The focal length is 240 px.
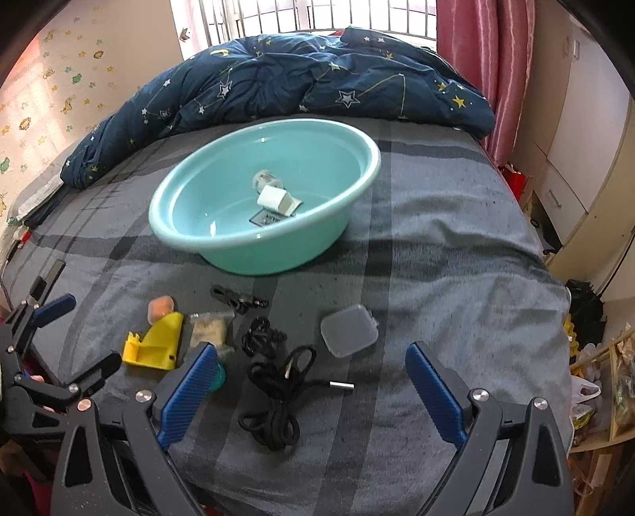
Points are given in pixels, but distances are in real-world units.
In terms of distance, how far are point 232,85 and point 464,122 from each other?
595 mm

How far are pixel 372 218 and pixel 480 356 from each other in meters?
0.20

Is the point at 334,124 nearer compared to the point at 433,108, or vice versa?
the point at 334,124

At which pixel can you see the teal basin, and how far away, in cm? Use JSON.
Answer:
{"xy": [167, 199], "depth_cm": 25.2}

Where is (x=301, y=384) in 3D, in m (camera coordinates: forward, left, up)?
(0.182, 0.010, -0.087)

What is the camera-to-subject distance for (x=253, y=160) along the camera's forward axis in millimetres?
344

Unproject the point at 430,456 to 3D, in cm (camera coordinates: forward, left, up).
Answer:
(13.5, -9.1, -14.2)

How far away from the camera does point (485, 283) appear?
8.20 inches

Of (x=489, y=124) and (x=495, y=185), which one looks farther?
(x=489, y=124)

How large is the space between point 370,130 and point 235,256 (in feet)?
1.45

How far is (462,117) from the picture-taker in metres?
0.41

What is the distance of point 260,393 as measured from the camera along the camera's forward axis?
0.19 metres

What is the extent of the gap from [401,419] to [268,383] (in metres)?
0.11

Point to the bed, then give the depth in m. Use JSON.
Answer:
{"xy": [457, 278], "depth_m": 0.227}

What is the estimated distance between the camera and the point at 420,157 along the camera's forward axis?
15.15 inches

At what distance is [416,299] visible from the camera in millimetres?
224

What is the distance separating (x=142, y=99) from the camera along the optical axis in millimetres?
487

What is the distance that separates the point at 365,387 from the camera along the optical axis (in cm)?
18.4

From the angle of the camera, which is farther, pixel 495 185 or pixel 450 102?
pixel 450 102
